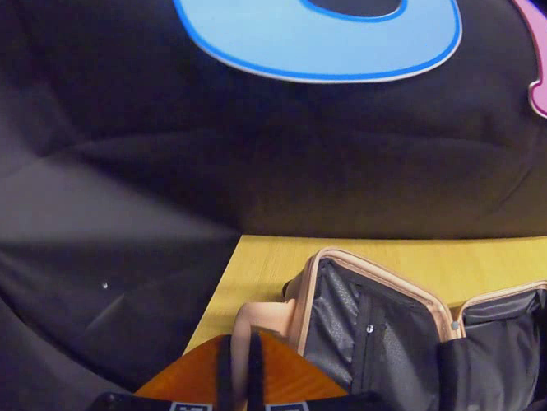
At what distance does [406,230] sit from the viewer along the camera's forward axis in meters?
0.398

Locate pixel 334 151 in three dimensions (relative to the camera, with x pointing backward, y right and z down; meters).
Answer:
(-0.303, 0.074, -0.073)

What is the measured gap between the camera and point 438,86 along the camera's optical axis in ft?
0.698

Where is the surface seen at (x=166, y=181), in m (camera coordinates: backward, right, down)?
(-0.353, -0.152, -0.040)

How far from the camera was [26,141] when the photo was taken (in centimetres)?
23.9

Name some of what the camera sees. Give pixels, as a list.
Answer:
- lid [374, 326]

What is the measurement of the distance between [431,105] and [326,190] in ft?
0.629

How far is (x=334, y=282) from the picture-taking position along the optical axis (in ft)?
0.561

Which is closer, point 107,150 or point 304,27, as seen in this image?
point 304,27

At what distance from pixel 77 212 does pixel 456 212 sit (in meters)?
0.583

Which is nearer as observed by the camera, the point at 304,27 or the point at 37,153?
the point at 304,27

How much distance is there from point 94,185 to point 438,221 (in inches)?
21.14

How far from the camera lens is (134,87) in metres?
0.240

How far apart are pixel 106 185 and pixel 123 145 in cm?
7.9

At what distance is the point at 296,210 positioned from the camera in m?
0.394

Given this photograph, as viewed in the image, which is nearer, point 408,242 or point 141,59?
point 141,59

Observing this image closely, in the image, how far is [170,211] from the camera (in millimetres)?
394

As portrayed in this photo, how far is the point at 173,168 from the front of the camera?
1.099 feet
